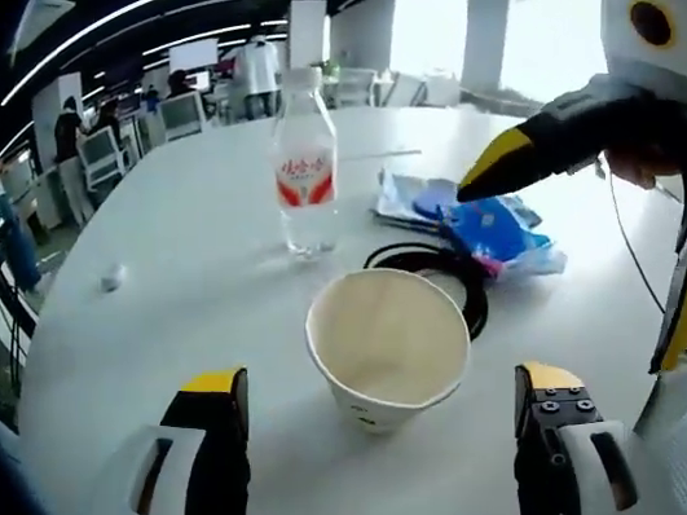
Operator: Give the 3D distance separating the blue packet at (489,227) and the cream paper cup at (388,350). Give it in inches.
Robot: 7.2 inches.
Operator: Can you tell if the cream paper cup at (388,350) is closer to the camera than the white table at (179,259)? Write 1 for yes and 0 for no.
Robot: 1
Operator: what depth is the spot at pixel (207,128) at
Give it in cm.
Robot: 216.9 centimetres.
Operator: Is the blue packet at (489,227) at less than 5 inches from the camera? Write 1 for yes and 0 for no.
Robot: 0
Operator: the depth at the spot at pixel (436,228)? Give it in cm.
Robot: 29.7 centimetres.
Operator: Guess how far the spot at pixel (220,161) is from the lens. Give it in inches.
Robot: 21.6 inches.
